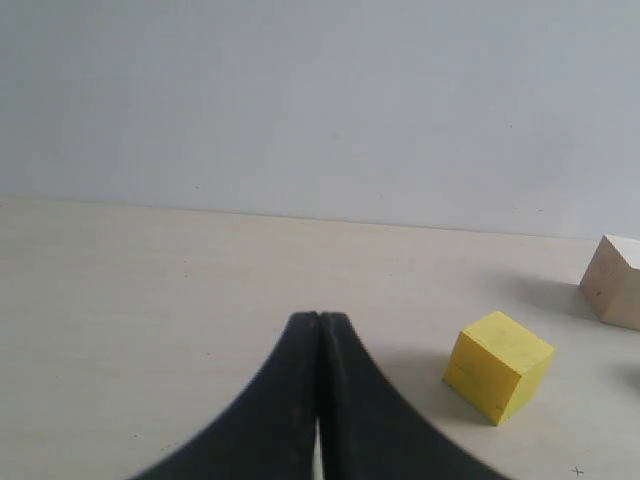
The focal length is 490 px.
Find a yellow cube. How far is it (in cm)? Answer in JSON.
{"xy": [498, 366], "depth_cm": 40.6}
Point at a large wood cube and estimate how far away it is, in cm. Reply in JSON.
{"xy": [615, 280], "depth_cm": 56.5}
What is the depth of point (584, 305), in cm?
60.7
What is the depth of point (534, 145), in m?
0.680
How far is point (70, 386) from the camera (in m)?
0.386
